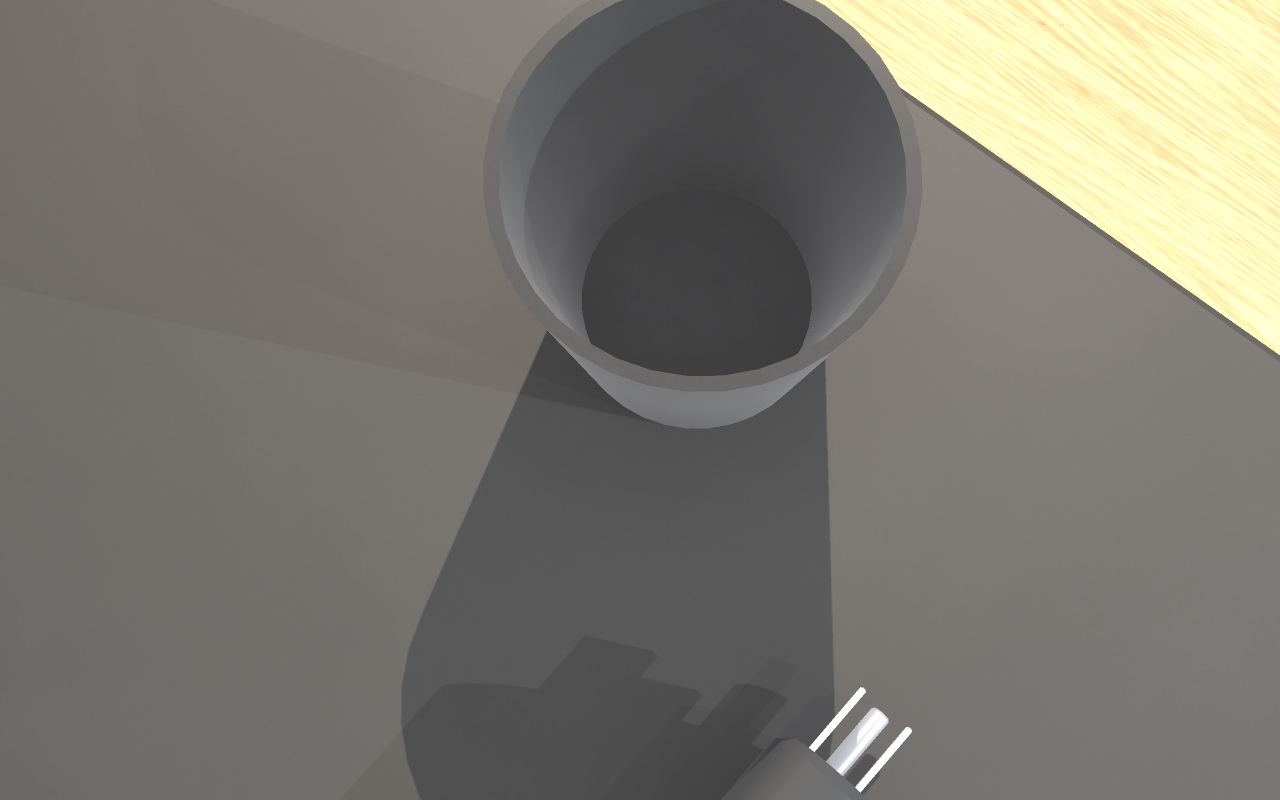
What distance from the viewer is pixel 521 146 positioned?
0.486m

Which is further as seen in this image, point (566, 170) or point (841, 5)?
point (841, 5)

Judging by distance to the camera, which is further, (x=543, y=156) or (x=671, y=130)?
(x=671, y=130)

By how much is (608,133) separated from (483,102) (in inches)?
2.40

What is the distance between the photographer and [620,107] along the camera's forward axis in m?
0.519

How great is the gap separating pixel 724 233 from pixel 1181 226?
0.797m

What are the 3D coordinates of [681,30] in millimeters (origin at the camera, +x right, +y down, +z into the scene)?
(8, -74, 495)

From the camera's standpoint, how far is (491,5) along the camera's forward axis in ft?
1.912

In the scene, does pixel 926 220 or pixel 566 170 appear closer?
pixel 566 170

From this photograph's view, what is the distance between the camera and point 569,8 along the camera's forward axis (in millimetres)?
582

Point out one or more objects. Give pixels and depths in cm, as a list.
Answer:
- cup [702, 196]: 56.8 cm

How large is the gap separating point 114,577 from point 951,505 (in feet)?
0.619

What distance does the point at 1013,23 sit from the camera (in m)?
1.339

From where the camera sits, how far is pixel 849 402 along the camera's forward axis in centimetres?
56.2

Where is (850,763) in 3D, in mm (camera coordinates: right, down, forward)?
(45, 78, 533)

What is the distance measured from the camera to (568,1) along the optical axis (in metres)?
0.583

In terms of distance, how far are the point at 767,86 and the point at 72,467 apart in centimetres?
18.1

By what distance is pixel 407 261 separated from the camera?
0.570 metres
